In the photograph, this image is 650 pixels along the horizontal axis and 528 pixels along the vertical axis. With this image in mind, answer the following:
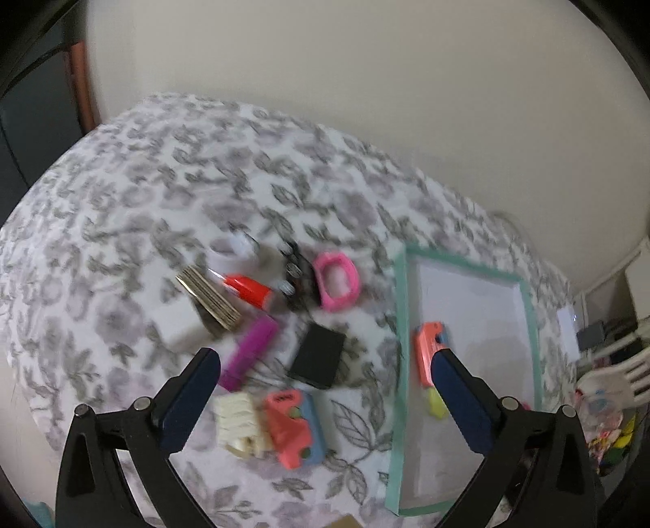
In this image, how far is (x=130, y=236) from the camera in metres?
0.244

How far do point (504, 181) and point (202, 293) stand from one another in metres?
0.540

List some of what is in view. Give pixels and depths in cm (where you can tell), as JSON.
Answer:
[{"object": "orange-blue-yellow toy", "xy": [426, 358]}, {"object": "coral-blue toy", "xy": [294, 427], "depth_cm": 17.7}, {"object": "pink ring", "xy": [337, 280]}]

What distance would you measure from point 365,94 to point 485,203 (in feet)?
1.078

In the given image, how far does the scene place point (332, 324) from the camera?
247 mm

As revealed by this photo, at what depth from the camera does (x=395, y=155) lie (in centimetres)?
42.5

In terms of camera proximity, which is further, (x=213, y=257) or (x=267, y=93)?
(x=267, y=93)

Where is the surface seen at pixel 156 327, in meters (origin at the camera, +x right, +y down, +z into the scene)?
(-0.168, 0.048, 0.206)

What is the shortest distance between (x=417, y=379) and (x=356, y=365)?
6.8 centimetres

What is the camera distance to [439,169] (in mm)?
425

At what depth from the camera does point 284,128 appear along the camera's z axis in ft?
1.324

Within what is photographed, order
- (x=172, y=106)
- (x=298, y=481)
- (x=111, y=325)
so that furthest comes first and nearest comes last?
(x=172, y=106) > (x=111, y=325) > (x=298, y=481)

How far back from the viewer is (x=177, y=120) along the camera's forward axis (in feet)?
1.260

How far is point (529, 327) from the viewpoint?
0.270m

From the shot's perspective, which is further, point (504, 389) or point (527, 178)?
point (527, 178)

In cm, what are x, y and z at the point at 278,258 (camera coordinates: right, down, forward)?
(-5.0, -2.3, 27.2)

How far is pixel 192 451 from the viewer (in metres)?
0.160

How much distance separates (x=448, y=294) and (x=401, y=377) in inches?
5.29
